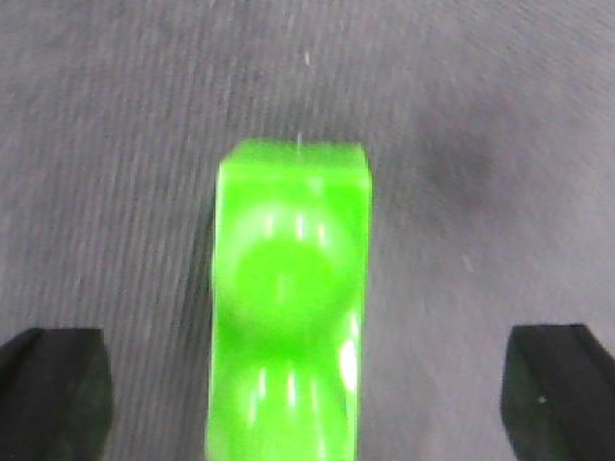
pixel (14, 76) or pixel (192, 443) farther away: Pixel (192, 443)
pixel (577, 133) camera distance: 16 cm
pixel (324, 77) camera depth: 16 cm
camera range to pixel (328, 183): 13 cm
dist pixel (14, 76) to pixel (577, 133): 14 cm
